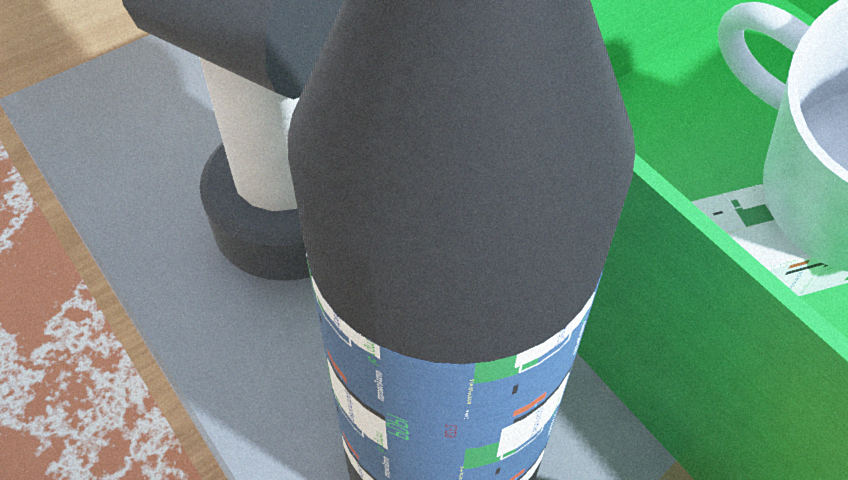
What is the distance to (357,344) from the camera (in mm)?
202

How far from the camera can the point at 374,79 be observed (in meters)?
0.149

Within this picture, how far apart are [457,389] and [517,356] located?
0.060 ft

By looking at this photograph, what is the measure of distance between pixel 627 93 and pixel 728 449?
0.215 m

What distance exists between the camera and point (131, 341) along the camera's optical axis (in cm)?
81.3

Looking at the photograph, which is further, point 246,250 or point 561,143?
point 246,250

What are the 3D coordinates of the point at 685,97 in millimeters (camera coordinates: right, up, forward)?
(139, 76, 448)

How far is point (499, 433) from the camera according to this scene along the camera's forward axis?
0.756ft

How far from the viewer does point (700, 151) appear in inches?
16.76

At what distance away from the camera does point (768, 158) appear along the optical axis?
1.124 feet

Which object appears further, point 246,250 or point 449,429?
point 246,250

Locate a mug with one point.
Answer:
[793,153]

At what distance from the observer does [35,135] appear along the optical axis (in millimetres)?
434

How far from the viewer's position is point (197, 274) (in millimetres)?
385

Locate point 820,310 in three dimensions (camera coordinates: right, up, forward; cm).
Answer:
(17.5, -3.1, 37.2)

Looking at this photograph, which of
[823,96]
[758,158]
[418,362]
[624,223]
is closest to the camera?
[418,362]

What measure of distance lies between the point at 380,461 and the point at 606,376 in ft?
0.421

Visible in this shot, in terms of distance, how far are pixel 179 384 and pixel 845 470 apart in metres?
0.250
